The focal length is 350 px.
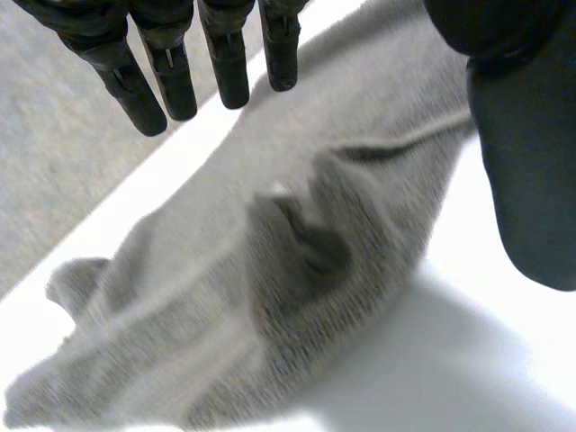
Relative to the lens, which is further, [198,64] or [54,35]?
[198,64]

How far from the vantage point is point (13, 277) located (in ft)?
2.039

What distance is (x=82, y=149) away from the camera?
63.9 centimetres

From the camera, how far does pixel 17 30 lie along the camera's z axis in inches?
21.87

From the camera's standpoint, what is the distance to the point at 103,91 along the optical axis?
63.9 centimetres

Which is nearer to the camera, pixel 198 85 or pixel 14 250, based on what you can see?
pixel 14 250

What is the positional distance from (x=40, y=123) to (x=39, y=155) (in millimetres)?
54

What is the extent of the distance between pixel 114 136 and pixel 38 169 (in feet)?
0.457

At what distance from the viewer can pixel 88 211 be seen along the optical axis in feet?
2.182

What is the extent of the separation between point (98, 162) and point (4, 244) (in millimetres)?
208

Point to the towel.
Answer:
(297, 269)

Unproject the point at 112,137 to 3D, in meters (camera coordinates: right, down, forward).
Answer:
(-0.332, -0.154, 0.662)

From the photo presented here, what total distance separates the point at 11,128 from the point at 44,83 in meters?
0.092

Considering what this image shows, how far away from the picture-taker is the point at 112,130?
659 millimetres

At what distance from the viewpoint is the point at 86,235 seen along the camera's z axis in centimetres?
58.5

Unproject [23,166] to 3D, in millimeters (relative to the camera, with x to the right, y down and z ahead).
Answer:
(-452, -90, 597)

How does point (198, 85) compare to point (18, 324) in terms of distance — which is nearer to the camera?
point (18, 324)

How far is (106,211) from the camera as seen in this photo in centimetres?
61.5
